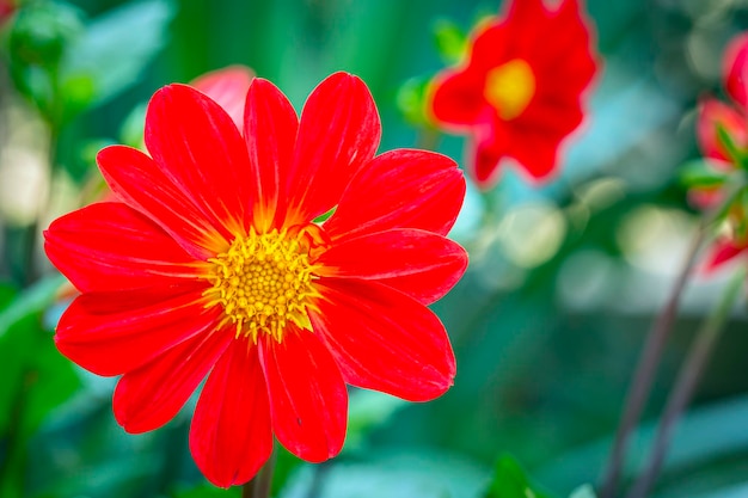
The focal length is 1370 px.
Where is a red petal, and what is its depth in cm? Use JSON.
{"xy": [130, 326], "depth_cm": 24.1}
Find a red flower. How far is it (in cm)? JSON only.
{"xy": [263, 270], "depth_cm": 25.5}
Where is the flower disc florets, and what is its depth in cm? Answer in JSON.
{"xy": [263, 283], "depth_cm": 25.6}
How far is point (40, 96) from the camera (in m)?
0.369
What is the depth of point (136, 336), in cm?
24.2
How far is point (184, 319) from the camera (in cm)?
24.7
